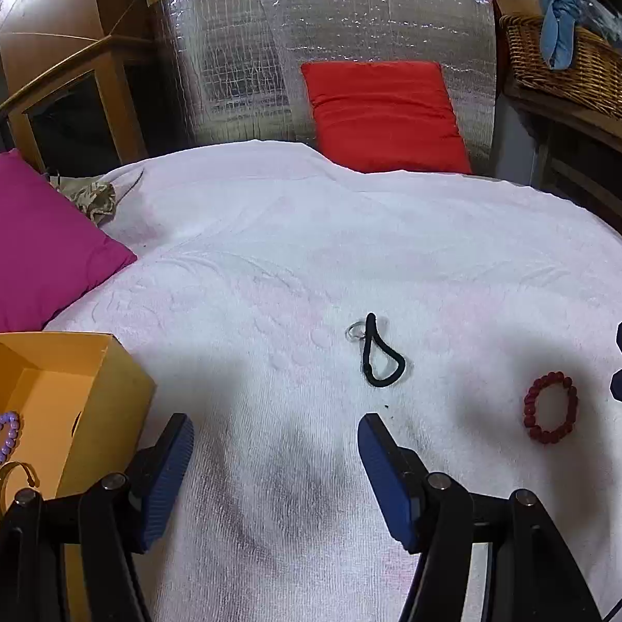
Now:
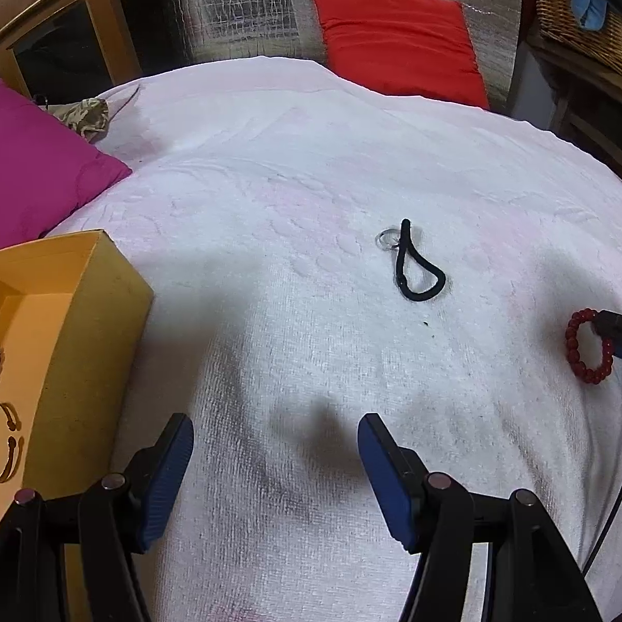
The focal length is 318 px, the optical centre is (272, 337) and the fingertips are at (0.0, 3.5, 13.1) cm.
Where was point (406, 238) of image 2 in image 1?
[372, 330]
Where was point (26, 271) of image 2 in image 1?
[44, 351]
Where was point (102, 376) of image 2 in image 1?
[112, 451]
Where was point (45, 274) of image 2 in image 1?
[61, 357]
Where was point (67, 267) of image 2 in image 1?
[82, 356]
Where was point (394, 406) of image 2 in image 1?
[350, 480]
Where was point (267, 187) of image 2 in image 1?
[252, 286]
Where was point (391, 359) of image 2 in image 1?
[351, 440]
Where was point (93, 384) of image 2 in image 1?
[105, 457]
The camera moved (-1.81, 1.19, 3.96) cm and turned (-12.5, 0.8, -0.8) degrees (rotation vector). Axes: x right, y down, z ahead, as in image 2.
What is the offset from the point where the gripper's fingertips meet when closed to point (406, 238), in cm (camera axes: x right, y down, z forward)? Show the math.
In image 1: (372, 330)
Lens distortion: too large to triangulate
Depth ≈ 20.2 cm
Right of the camera ≈ 9.4 cm
Down from the camera ≈ -6.9 cm
From the fingertips = (right, down, depth) − fingertips = (9.4, -6.9, 20.2) − (0.0, 3.5, 13.1) = (9.4, -10.4, 7.1) cm
Between the fingers? no
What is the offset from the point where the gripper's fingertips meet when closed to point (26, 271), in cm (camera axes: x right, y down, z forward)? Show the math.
In image 1: (44, 351)
Lens distortion: too large to triangulate
Depth ≈ 18.5 cm
Right of the camera ≈ -18.8 cm
Down from the camera ≈ -5.1 cm
From the fingertips = (right, down, depth) − fingertips = (-18.8, -5.1, 18.5) − (0.0, 3.5, 13.1) = (-18.8, -8.6, 5.4) cm
Between the fingers? no
